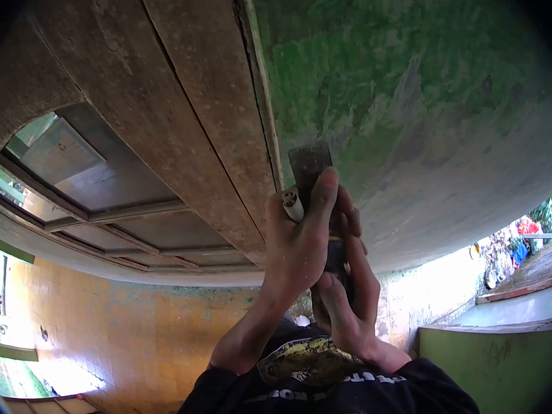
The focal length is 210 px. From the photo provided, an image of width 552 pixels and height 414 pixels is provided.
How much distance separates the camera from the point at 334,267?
0.19m

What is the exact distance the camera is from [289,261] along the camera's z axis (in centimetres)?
16.8

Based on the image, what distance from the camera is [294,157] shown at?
18.2cm

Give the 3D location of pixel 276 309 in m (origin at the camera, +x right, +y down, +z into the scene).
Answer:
(0.001, 0.096, 0.184)

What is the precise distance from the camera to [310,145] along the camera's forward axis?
0.18m

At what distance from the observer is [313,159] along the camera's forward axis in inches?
7.17

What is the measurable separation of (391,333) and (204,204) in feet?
6.06

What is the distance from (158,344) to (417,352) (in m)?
2.41

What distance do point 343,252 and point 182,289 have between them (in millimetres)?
1853

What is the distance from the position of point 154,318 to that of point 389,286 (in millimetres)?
2164

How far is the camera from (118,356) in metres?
1.33

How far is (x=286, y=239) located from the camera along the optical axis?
0.17m

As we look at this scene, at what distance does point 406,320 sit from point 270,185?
6.199 feet

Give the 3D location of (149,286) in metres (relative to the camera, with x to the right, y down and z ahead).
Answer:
(-1.236, 0.772, 1.703)

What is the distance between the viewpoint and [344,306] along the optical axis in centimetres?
17.3

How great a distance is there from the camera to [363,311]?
0.17m

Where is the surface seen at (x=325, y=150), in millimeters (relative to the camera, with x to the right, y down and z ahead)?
(44, -50, 181)
